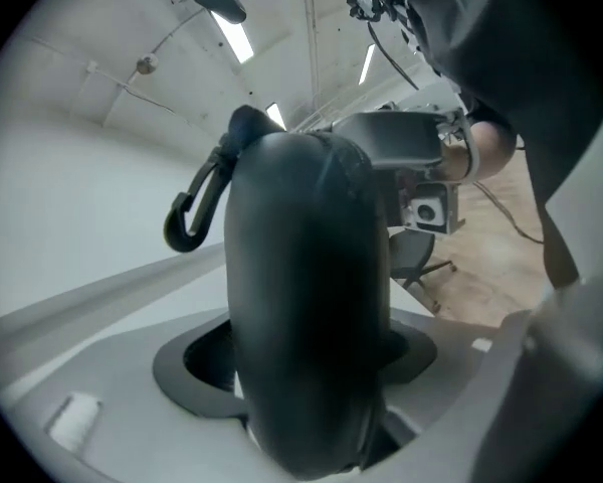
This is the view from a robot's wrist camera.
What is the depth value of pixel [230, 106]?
67.6 inches
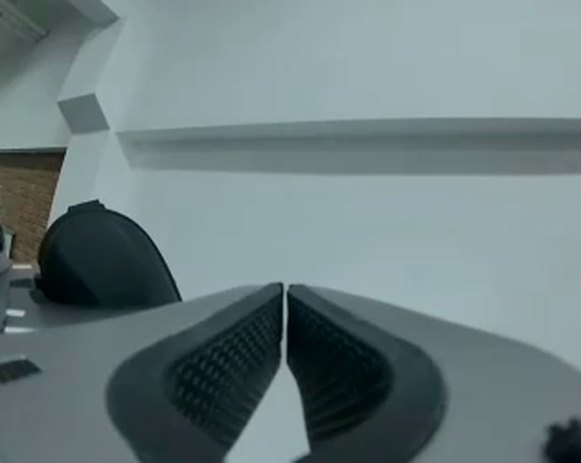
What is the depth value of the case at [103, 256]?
5.6 inches
